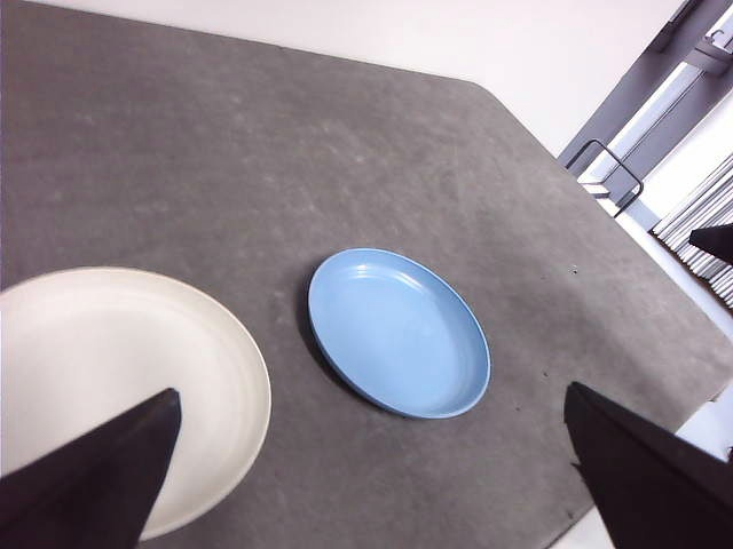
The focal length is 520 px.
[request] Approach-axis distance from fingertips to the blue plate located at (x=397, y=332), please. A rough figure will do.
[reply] 37 cm
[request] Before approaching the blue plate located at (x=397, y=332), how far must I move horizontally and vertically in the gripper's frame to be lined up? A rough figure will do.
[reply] 2 cm to the right, 17 cm down
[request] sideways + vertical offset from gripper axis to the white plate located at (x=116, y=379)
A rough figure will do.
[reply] 18 cm to the left, 13 cm down
